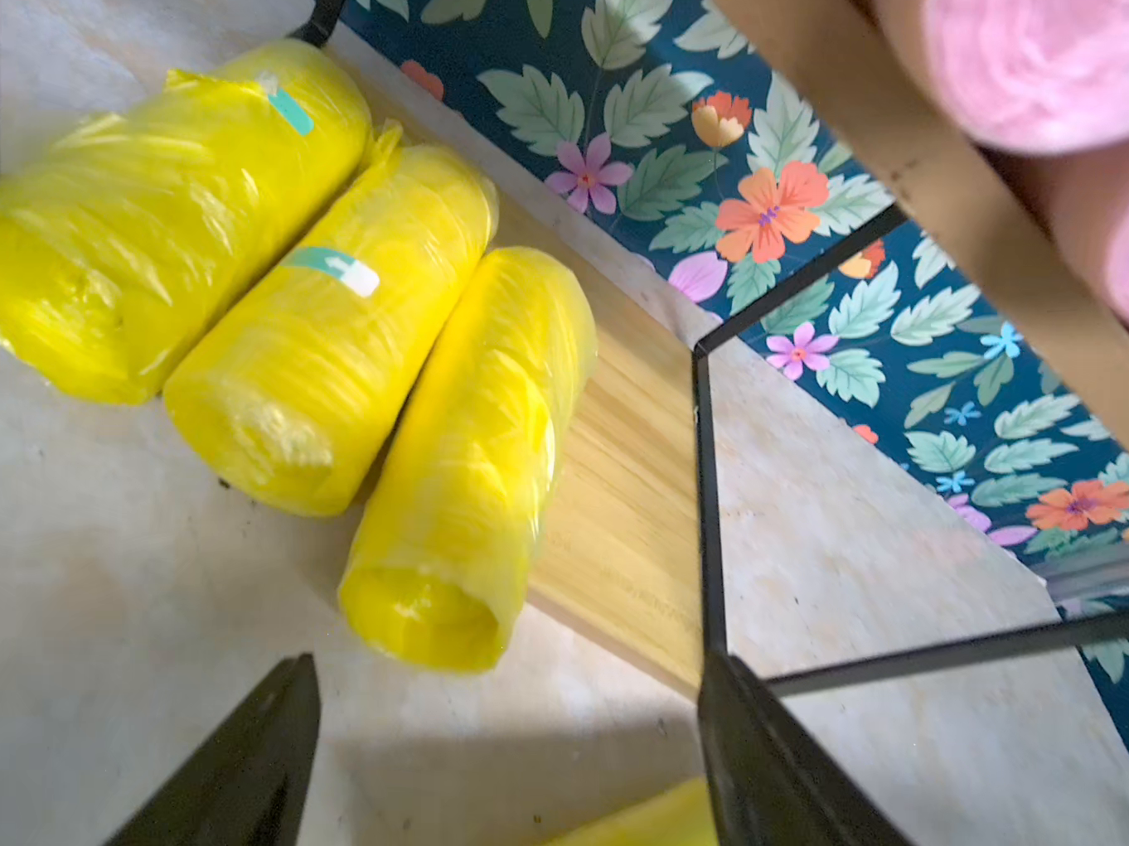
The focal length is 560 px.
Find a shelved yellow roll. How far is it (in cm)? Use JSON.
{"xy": [449, 529], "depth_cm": 13.6}
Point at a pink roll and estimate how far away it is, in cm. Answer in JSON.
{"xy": [1079, 1], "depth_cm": 5.7}
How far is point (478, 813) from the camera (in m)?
0.17
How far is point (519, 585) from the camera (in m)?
0.15
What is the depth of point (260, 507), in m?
0.17
